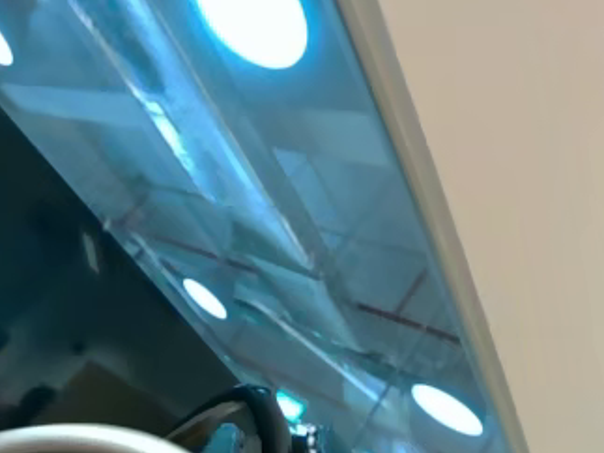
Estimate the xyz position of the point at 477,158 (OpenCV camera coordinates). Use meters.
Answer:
(0.339, -0.131, 1.192)

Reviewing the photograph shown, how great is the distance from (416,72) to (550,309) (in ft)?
3.309

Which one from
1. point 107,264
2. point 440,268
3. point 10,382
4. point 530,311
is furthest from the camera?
point 107,264

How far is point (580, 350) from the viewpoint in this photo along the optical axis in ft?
6.534

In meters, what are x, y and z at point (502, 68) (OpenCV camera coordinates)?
(0.383, -0.302, 1.186)

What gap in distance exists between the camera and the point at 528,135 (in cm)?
134.7

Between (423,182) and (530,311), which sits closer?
(423,182)

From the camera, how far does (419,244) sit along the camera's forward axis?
134.8 centimetres

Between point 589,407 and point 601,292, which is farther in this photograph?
point 589,407

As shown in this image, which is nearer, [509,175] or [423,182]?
[423,182]

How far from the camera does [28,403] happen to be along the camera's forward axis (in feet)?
9.104

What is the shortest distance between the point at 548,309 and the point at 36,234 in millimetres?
2120

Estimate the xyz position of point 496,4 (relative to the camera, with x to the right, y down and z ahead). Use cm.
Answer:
(34.8, -39.7, 111.1)

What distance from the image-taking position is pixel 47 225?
8.887 ft

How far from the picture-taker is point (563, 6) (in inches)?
52.62

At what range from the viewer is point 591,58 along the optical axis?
60.26 inches

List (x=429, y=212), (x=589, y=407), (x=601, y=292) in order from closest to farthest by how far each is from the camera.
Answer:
(x=429, y=212) < (x=601, y=292) < (x=589, y=407)

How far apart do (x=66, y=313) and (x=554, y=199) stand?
2.233 meters

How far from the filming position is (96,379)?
289.8cm

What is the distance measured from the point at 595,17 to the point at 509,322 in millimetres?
762

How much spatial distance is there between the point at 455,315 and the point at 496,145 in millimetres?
403

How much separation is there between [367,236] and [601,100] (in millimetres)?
758

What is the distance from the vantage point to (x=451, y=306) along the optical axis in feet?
4.543
